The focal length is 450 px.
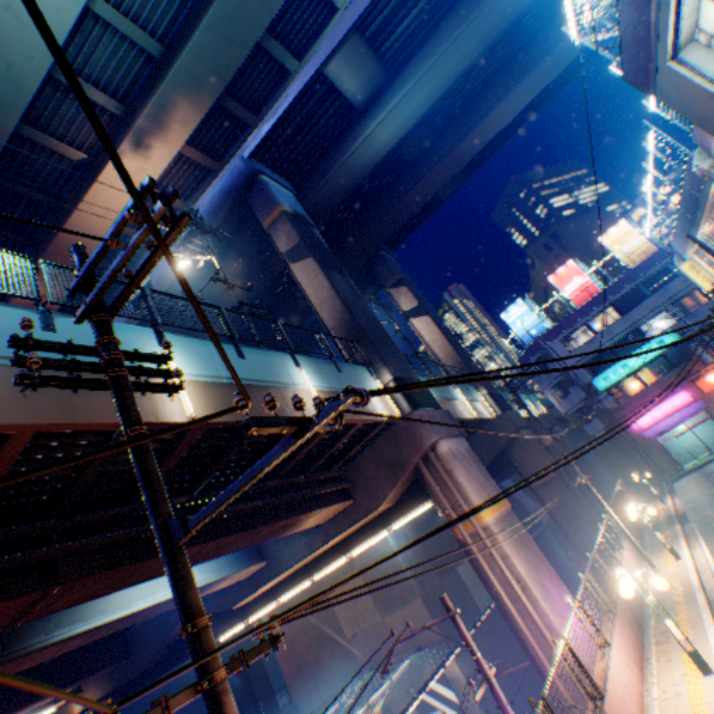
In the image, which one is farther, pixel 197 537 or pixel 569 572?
pixel 569 572

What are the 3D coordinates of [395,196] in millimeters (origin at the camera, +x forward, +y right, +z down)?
(31487, 2599, -11418)

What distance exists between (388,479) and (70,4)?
19.2 metres

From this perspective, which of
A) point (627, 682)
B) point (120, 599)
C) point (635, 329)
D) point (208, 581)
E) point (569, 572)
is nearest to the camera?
point (627, 682)

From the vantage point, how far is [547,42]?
2724 cm

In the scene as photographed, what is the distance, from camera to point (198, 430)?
32.2ft

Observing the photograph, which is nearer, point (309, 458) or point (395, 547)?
point (309, 458)

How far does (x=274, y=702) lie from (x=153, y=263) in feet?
150

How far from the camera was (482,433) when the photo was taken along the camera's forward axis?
29.8m

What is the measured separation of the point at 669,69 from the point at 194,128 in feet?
53.5

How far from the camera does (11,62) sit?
13198 mm

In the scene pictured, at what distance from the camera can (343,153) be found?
25784 mm

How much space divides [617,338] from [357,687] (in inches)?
1403

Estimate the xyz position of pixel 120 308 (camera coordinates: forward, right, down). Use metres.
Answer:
(5.09, -2.81, -0.58)

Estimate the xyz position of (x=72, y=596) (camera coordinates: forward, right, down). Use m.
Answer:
(9.84, -6.38, 5.32)

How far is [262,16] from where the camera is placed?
16.1 metres

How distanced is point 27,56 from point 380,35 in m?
16.4

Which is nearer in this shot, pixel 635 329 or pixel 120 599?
pixel 120 599

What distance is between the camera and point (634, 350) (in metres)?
42.4

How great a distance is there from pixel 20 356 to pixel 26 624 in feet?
41.5

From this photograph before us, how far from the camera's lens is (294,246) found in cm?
2201

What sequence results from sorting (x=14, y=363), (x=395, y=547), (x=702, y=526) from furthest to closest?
(x=395, y=547) → (x=702, y=526) → (x=14, y=363)

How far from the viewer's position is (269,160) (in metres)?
25.0
